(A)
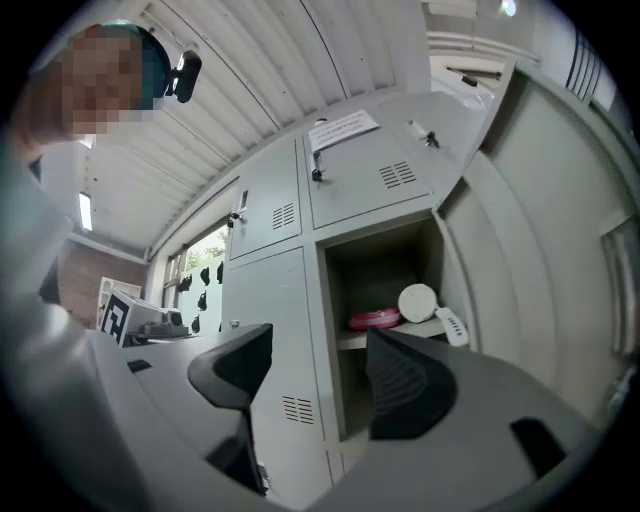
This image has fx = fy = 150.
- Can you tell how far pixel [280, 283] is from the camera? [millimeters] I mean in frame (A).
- roughly 325 mm
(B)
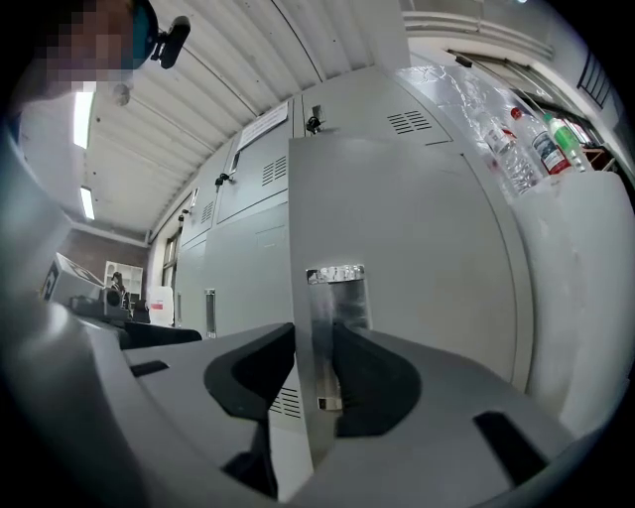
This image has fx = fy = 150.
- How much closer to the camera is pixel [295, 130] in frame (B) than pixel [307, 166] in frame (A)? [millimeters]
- 88 mm
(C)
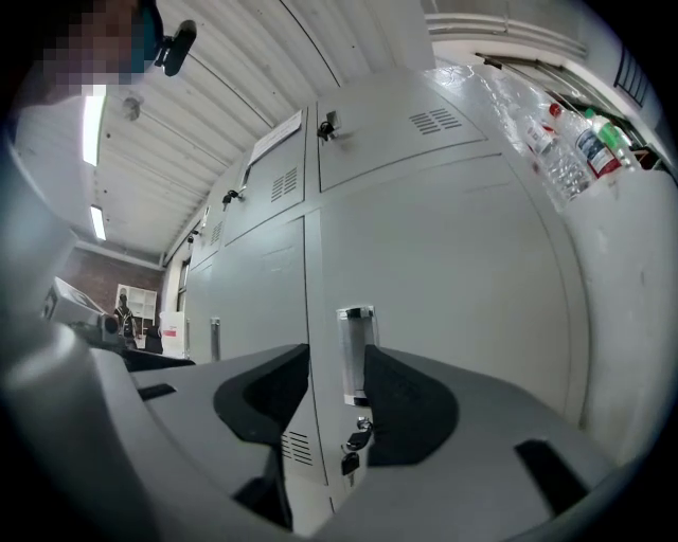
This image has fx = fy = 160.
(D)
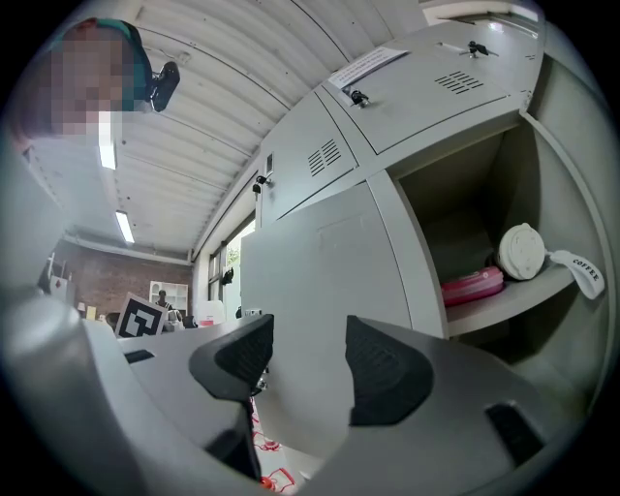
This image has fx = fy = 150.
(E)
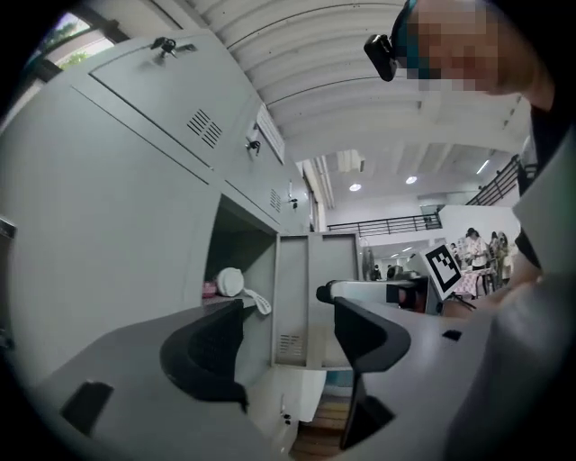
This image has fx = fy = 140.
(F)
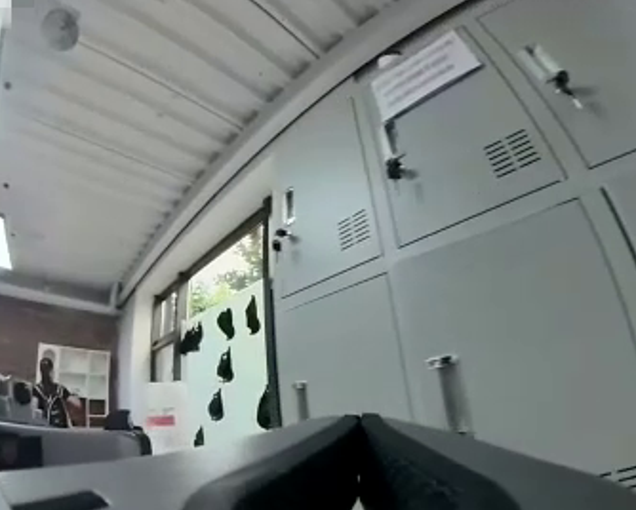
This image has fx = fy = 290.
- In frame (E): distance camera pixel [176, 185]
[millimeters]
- roughly 154 mm
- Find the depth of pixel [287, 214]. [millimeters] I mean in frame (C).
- roughly 264 mm
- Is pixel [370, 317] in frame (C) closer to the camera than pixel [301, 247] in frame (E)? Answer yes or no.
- yes
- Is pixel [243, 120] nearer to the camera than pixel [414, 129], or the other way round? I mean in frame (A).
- pixel [414, 129]
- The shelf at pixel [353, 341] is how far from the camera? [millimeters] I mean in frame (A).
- roughly 284 mm
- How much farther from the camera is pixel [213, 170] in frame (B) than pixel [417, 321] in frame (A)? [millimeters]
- 211 mm
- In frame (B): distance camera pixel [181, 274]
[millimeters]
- roughly 434 mm
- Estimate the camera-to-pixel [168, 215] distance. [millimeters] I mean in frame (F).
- roughly 2761 mm
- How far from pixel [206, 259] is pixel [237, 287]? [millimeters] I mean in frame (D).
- roughly 1894 mm
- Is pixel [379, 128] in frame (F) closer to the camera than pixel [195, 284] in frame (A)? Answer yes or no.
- yes
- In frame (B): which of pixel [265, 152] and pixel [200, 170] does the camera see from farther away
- pixel [200, 170]
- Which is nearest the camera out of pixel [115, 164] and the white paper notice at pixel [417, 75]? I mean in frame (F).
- the white paper notice at pixel [417, 75]
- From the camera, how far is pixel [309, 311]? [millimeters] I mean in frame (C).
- roughly 197 mm
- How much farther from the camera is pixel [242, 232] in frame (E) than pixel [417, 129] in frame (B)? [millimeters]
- 324 mm
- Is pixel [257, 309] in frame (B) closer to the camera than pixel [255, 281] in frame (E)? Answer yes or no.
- yes
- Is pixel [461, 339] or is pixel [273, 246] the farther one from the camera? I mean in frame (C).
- pixel [273, 246]
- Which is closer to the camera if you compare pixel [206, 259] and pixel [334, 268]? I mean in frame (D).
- pixel [334, 268]
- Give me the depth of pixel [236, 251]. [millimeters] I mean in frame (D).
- roughly 2368 mm
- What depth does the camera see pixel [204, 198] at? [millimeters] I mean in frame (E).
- roughly 199 mm
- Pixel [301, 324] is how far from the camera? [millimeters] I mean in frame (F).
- roughly 551 mm
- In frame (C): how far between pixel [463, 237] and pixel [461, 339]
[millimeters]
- roughly 100 mm
